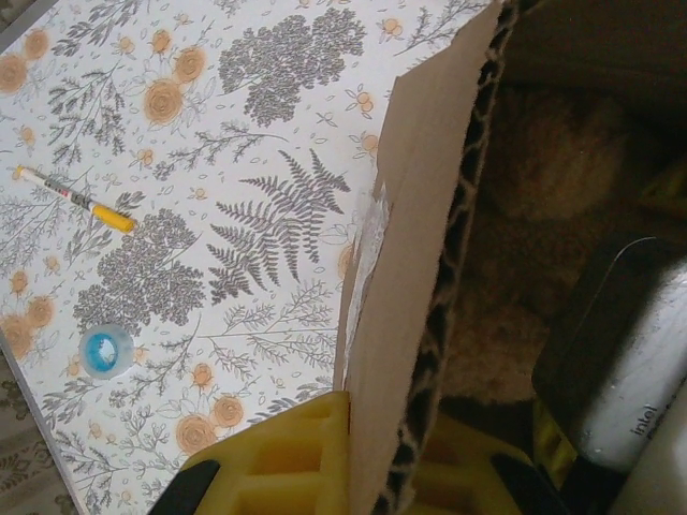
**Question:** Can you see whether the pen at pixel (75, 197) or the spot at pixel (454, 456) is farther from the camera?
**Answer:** the pen at pixel (75, 197)

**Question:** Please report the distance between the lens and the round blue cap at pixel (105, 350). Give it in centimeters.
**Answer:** approx. 38.2 centimeters

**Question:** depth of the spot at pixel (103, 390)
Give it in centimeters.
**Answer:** approx. 39.6 centimeters

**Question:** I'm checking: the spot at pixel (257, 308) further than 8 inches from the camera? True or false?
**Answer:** true

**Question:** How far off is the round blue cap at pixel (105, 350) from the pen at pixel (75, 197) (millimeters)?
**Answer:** approx. 147 millimeters

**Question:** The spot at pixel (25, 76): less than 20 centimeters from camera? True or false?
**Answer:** false

